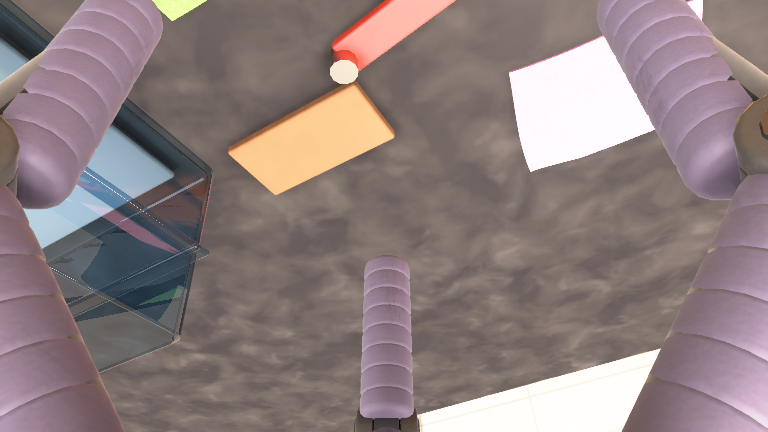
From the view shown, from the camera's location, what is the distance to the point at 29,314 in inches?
2.40

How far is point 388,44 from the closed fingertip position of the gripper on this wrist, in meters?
0.191

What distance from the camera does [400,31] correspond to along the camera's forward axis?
29.8 cm

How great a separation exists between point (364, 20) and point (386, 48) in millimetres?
20

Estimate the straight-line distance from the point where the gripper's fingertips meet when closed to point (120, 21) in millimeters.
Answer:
57

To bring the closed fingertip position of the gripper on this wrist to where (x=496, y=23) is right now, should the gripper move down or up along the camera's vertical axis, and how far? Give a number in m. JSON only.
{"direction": "up", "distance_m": 0.086}

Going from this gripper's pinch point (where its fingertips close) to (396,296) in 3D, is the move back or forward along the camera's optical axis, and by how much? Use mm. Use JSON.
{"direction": "forward", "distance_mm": 28}

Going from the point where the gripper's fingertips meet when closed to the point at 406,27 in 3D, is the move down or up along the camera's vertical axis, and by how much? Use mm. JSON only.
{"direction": "up", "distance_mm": 81}

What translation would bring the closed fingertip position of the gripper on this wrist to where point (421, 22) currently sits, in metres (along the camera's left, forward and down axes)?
(-0.021, 0.167, -0.083)

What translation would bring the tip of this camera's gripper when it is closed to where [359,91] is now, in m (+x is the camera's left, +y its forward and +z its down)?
(0.014, 0.200, -0.053)

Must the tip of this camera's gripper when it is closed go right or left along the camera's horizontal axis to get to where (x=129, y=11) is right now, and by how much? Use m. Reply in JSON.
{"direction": "left", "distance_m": 0.045}

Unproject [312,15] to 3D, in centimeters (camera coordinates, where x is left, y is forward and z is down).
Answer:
(3.9, 29.7, -10.9)

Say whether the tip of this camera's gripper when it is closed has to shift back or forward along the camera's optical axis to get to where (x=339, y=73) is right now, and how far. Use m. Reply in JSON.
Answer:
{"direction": "forward", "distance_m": 0.176}

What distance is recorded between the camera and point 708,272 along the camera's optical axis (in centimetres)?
6.3

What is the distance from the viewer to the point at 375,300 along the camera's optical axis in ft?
0.510

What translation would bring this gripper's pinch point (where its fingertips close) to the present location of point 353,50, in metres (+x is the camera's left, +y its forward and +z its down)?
(0.017, 0.177, -0.071)

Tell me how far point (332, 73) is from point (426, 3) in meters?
0.063

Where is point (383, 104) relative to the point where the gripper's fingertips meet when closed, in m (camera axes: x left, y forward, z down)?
(0.000, 0.217, -0.049)

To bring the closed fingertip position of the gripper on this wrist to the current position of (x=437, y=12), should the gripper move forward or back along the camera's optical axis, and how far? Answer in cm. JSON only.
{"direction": "forward", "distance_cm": 16.3}

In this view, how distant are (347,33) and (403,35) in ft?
0.101
